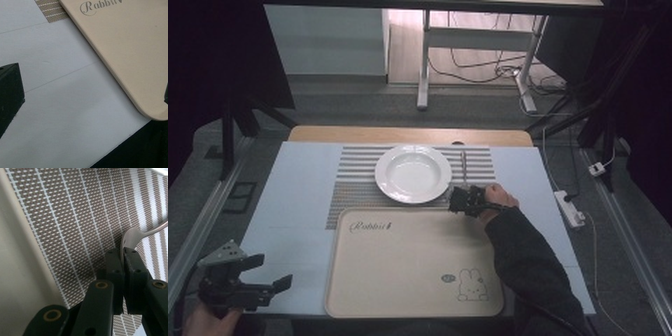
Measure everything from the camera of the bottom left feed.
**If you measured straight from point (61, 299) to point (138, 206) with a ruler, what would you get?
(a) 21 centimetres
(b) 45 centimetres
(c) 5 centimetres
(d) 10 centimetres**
(d) 10 centimetres

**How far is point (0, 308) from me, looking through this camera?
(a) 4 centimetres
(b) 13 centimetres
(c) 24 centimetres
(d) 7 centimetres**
(d) 7 centimetres

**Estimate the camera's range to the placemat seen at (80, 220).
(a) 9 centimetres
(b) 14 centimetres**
(a) 9 centimetres

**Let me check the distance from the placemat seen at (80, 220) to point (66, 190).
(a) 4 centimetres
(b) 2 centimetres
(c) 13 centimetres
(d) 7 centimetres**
(b) 2 centimetres

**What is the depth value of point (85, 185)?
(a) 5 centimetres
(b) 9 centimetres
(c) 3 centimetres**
(b) 9 centimetres

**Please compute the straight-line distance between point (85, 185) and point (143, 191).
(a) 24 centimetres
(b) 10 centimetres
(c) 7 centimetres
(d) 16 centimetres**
(c) 7 centimetres

